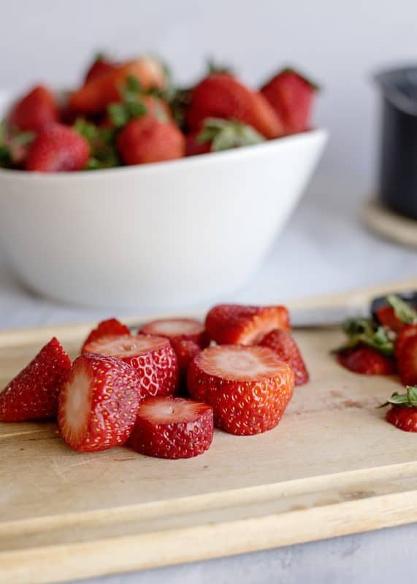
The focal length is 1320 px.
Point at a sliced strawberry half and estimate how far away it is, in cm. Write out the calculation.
Location: (242, 387)
Opposite edges: (189, 366), (287, 404)
Size in pixels = √((287 − 189)² + (404 − 366)²) = 105 px
Actual size ≈ 3.5 cm
Depth = focal length × actual size ÷ size in pixels = 1320 × 3.5 ÷ 105 = 44.0 cm
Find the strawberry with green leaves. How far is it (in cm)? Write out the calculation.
Location: (114, 83)
Opposite edges: (69, 105), (162, 65)
Size in pixels = √((162 − 69)² + (105 − 65)²) = 101 px
Actual size ≈ 4.8 cm
Depth = focal length × actual size ÷ size in pixels = 1320 × 4.8 ÷ 101 = 62.7 cm
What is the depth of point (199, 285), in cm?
59.0
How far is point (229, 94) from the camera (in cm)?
58.7
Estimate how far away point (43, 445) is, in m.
0.431
